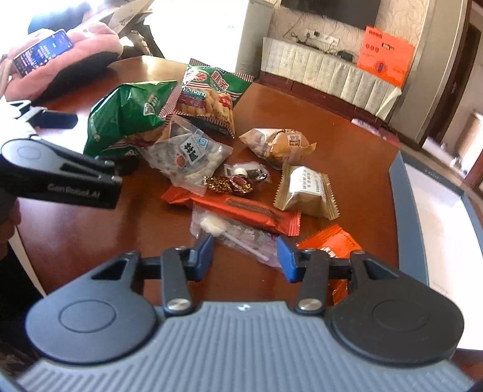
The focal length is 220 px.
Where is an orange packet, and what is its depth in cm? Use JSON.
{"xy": [252, 213], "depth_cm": 18.9}
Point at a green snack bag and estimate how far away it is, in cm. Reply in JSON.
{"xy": [131, 117], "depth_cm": 18.1}
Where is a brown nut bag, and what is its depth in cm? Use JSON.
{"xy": [304, 191], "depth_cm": 19.8}
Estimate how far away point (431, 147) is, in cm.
214.2
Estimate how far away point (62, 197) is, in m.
0.107
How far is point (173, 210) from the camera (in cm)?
19.2
